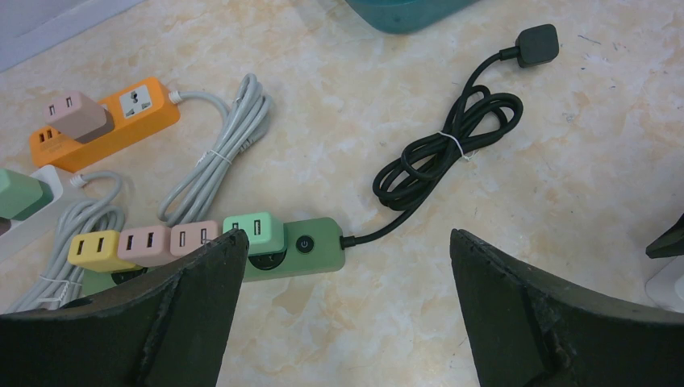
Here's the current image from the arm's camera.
Pushing the plug @ x=74, y=114 from its right side in the image, would it travel toward the middle or the edge of the photo?
The edge.
Sorting the image centre and the plug @ x=74, y=114 by x ascending, which comes first, the object or the centre?
The object.
